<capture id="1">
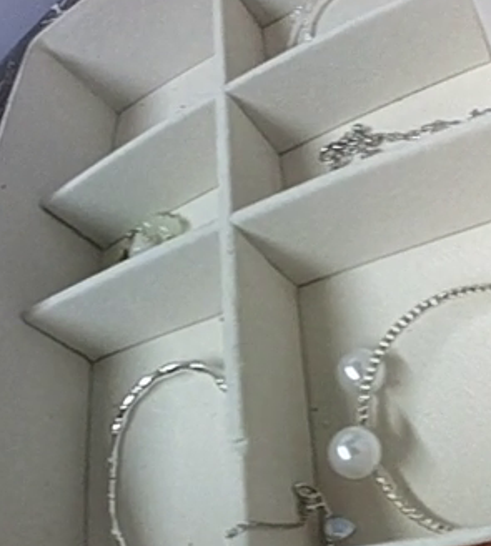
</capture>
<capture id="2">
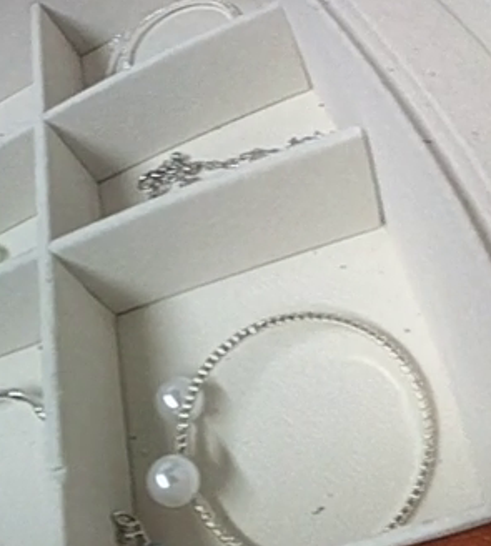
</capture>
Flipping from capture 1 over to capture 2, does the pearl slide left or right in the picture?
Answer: left
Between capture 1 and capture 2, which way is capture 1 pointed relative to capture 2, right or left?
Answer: left
